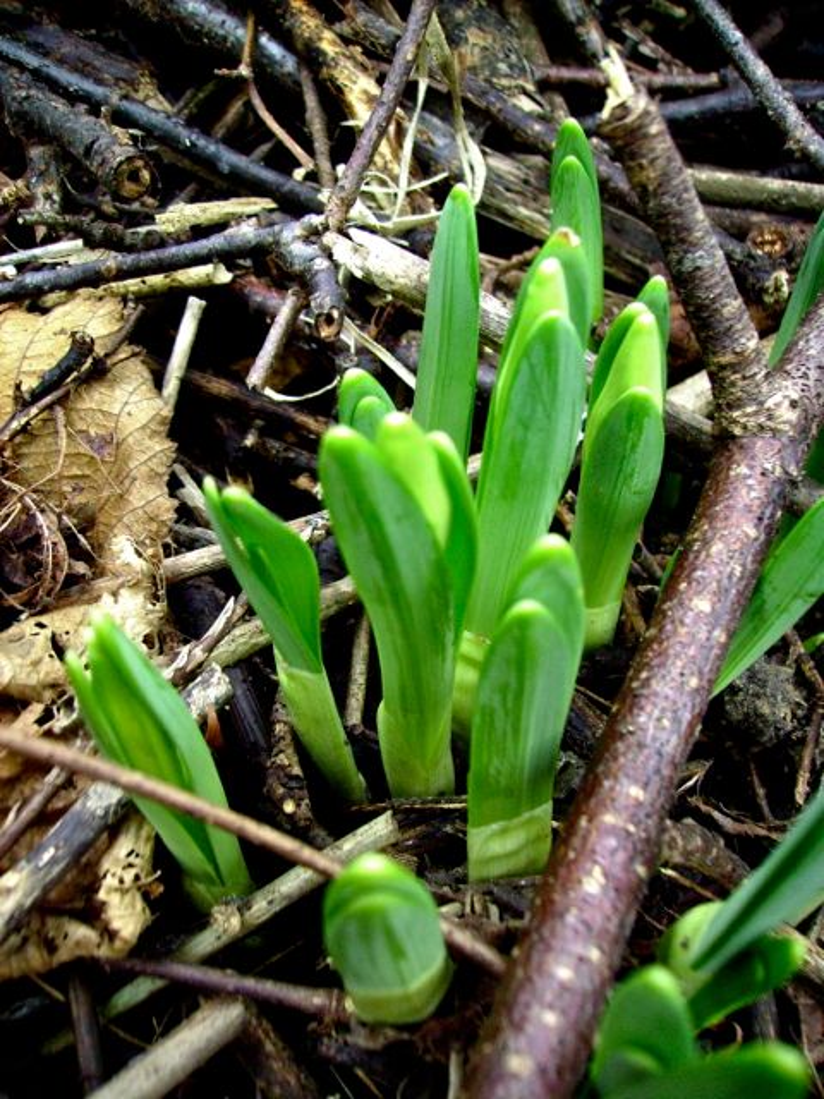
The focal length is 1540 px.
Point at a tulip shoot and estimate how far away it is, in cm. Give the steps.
Pixel: (289, 624)
Opposite edges: (237, 490), (354, 799)
Span in pixels = √((354 − 237)² + (799 − 490)²) = 330 px
Actual span ≈ 5.1 cm
Depth = focal length × actual span ÷ span in pixels = 1540 × 5.1 ÷ 330 = 23.8 cm
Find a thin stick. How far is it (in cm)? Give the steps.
Pixel: (239, 986)
Opposite edges: (100, 959), (349, 1008)
Span in pixels = √((349 − 100)² + (1008 − 959)²) = 254 px
Actual span ≈ 3.9 cm
Depth = focal length × actual span ÷ span in pixels = 1540 × 3.9 ÷ 254 = 23.6 cm
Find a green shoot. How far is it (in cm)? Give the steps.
Pixel: (405, 581)
Opposite edges: (388, 416), (430, 794)
Span in pixels = √((430 − 388)² + (794 − 416)²) = 380 px
Actual span ≈ 5.5 cm
Depth = focal length × actual span ÷ span in pixels = 1540 × 5.5 ÷ 380 = 22.3 cm
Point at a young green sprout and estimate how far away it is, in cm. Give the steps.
Pixel: (524, 449)
Opposite edges: (466, 727), (565, 236)
Span in pixels = √((565 − 466)² + (727 − 236)²) = 501 px
Actual span ≈ 7.8 cm
Depth = focal length × actual span ÷ span in pixels = 1540 × 7.8 ÷ 501 = 24.0 cm
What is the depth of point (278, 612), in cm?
23.7
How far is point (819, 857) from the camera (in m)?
0.199
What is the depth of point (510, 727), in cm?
22.5
